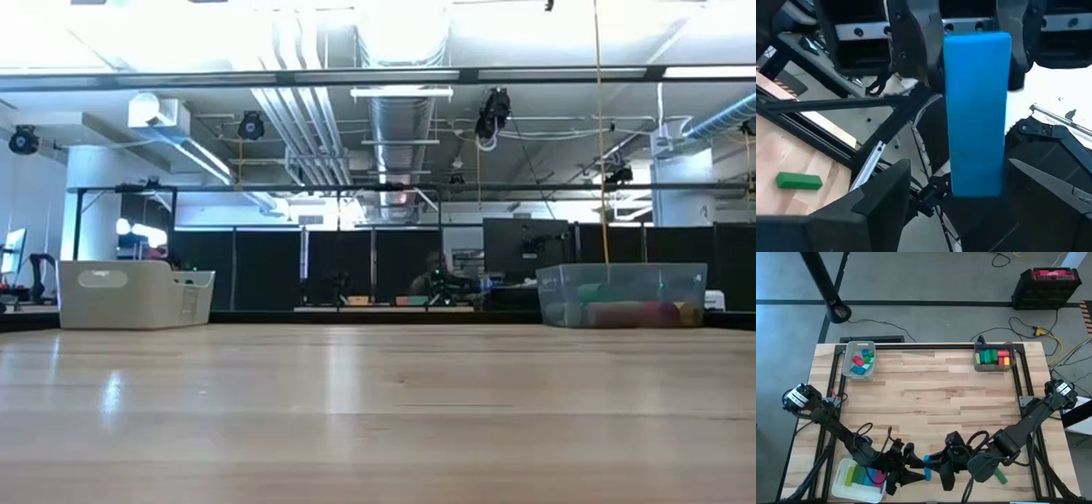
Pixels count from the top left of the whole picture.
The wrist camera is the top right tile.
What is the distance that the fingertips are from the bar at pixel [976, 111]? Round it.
3 cm
